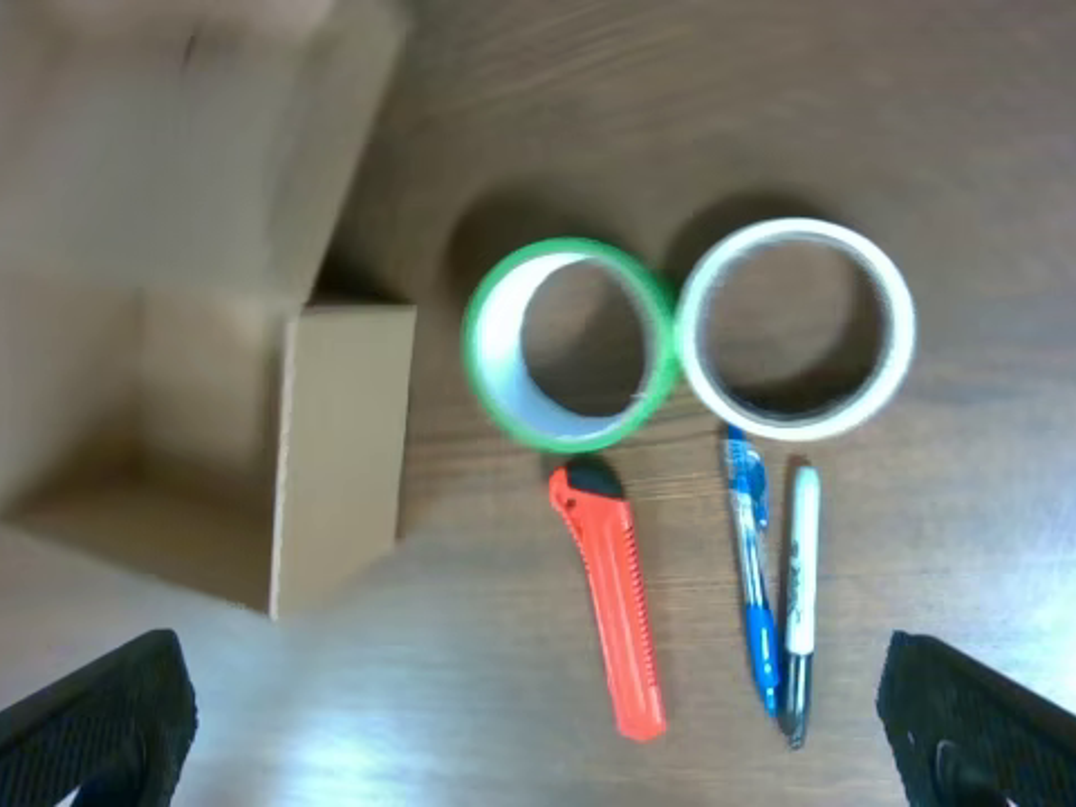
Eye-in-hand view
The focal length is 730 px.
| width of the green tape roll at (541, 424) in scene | 9 cm |
